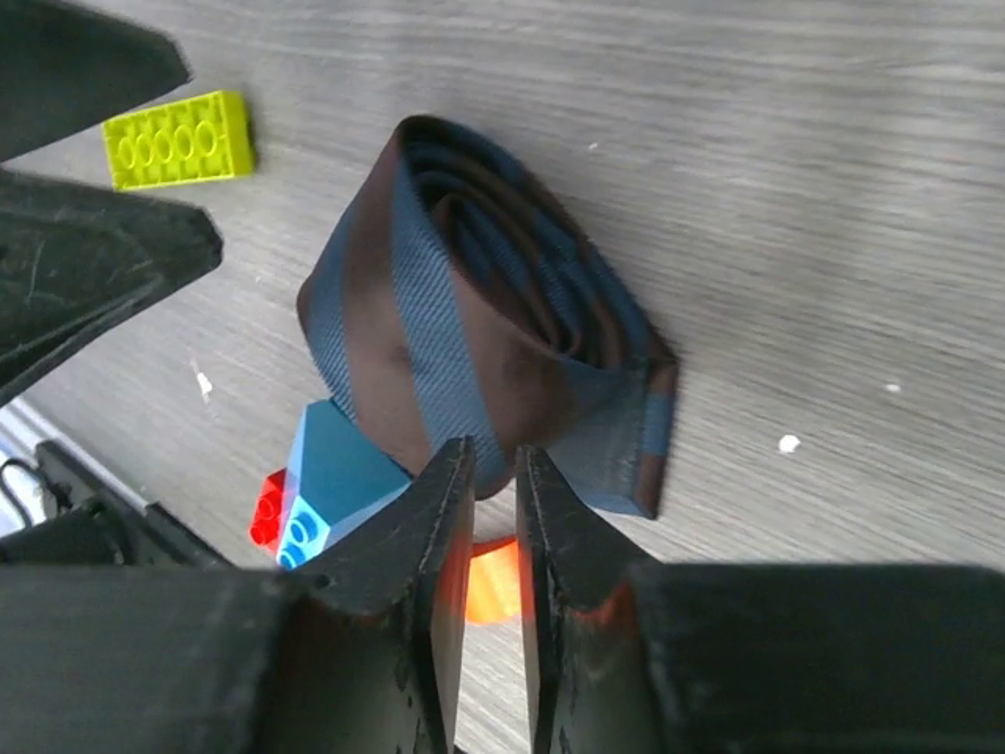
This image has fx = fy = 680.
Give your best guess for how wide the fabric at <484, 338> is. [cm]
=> approx. 8.0 cm
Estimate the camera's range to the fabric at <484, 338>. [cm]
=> approx. 15.4 cm
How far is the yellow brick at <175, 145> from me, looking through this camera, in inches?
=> approx. 11.0 in
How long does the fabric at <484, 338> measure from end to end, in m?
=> approx. 0.123 m
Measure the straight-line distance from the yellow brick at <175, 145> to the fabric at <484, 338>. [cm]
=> approx. 20.2 cm
